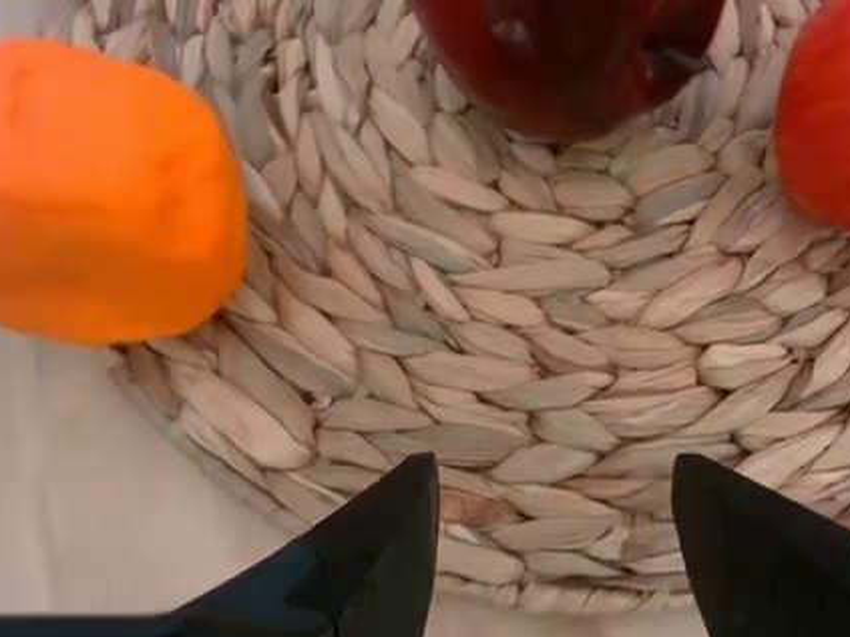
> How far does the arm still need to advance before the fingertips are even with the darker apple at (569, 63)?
78 millimeters
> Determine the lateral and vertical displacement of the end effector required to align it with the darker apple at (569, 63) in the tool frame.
5 millimeters to the right, 69 millimeters up
